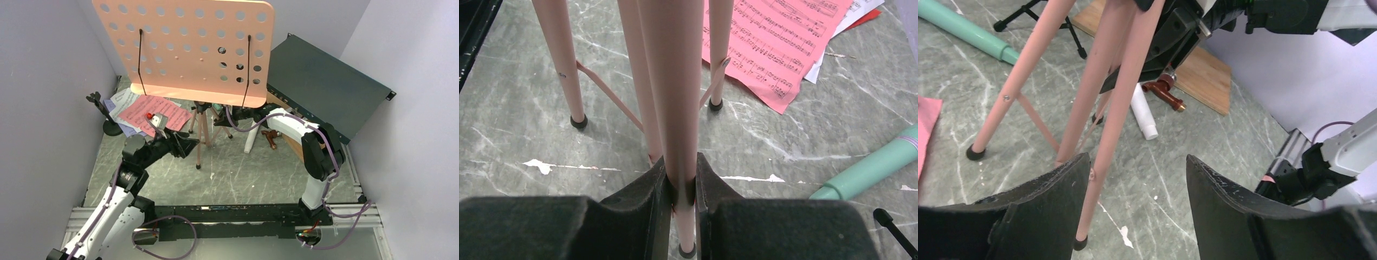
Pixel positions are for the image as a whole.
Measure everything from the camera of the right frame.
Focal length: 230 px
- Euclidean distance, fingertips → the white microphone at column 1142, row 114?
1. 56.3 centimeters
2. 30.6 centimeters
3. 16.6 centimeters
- 2.
